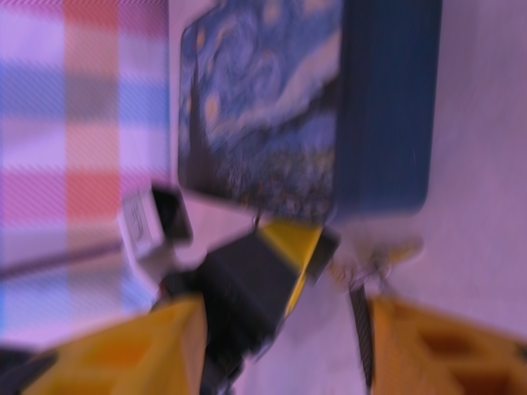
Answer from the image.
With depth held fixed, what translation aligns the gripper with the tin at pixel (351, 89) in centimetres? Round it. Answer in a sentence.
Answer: The planar move that aligns the end effector with the tin at pixel (351, 89) is 3 cm to the right and 5 cm up.
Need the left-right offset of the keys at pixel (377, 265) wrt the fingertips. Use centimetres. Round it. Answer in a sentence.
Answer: Taken left-right from the claw, the keys at pixel (377, 265) is located 6 cm to the right.
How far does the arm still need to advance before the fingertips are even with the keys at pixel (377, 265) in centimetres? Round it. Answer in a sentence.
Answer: In the pointing direction, the distance still to close between the jaws and the keys at pixel (377, 265) is 11 cm.
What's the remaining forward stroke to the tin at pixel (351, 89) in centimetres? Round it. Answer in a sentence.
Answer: Moving straight along its axis, the tool tip reaches the level of the tin at pixel (351, 89) after 8 cm.
